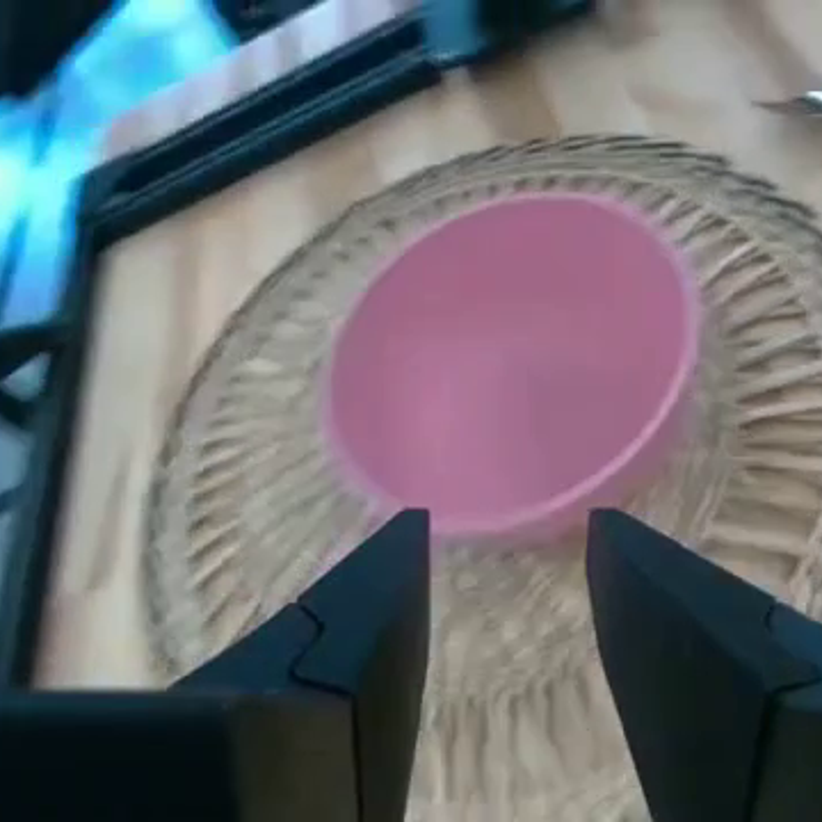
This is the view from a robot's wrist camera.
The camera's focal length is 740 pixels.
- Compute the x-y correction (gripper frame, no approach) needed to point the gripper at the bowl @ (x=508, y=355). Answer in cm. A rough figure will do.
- right: 2 cm and down: 4 cm
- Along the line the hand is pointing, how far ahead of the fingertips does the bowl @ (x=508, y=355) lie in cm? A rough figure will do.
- 24 cm
